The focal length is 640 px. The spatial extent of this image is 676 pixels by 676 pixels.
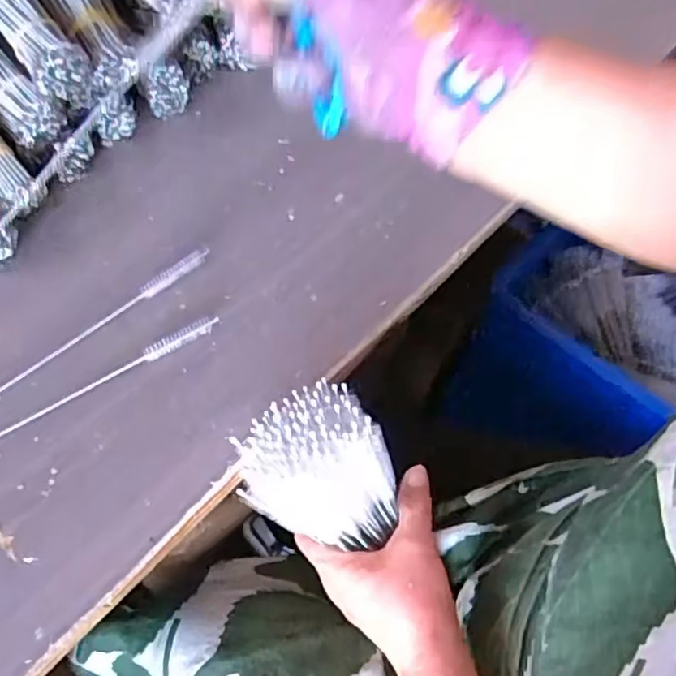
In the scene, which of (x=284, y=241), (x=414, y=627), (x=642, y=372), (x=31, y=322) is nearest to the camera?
(x=414, y=627)

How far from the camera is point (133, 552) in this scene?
1.128 feet

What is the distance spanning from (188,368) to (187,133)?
0.222 m

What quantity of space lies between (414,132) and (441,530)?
269mm

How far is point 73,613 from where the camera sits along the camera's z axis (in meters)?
0.319

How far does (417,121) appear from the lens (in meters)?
0.328

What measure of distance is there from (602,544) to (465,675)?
108 millimetres

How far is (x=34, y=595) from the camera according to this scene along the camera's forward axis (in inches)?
12.74

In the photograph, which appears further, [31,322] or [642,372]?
[642,372]

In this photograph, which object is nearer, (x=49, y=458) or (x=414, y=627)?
(x=414, y=627)

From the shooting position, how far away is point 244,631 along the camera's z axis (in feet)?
1.354

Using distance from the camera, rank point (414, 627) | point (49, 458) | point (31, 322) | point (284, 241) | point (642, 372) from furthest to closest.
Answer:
point (642, 372) > point (284, 241) > point (31, 322) > point (49, 458) > point (414, 627)

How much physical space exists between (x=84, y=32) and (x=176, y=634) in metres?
0.431

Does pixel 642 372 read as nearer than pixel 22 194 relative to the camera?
No

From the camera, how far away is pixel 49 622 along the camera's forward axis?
31.5 centimetres

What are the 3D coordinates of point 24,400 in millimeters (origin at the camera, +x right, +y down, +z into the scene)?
(-199, 41, 396)

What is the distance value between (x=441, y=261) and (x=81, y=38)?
0.300 metres

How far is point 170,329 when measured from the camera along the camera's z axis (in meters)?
0.443

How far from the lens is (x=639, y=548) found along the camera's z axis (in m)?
0.257

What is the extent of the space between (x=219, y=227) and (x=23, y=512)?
0.829ft

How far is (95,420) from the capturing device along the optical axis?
15.47 inches

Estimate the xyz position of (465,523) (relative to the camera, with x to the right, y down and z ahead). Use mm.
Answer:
(93, 139, 462)

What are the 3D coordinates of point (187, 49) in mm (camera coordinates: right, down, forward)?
(-118, -210, 546)
